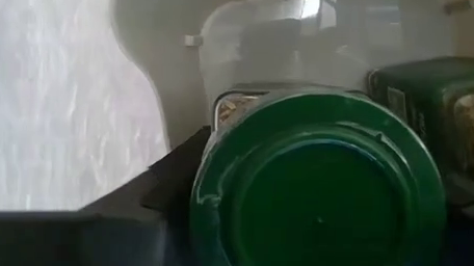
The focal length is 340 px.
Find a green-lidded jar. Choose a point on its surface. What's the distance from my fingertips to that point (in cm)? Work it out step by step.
Where the fingertips would meet: pixel (288, 142), depth ≈ 10.9 cm
Green-lidded jar: pixel (318, 186), depth ≈ 6.1 cm
Forward = object depth − fingertip depth = 6.1 − 10.9 = -4.8 cm
Right of the fingertips ≈ 0.1 cm
Down from the fingertips ≈ 0.0 cm
Straight-line distance = √(forward² + right² + down²) = √((-4.8)² + 0.1² + 0.0²) = 4.8 cm
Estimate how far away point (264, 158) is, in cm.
6.1
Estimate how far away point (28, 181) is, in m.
0.181
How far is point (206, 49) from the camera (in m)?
0.171
